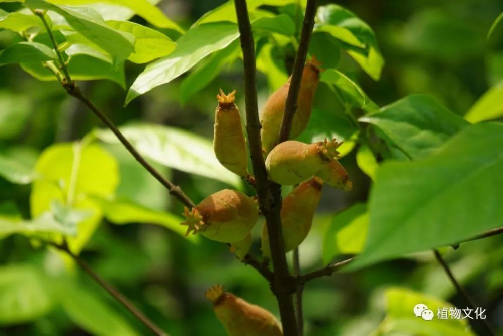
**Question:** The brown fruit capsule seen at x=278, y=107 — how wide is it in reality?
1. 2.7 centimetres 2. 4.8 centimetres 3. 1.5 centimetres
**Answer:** 3

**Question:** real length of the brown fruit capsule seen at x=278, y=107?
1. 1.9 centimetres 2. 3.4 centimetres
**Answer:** 2

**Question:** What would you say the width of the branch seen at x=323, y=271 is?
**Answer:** 0.3 centimetres

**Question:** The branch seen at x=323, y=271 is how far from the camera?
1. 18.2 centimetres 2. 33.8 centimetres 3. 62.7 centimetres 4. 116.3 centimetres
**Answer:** 2

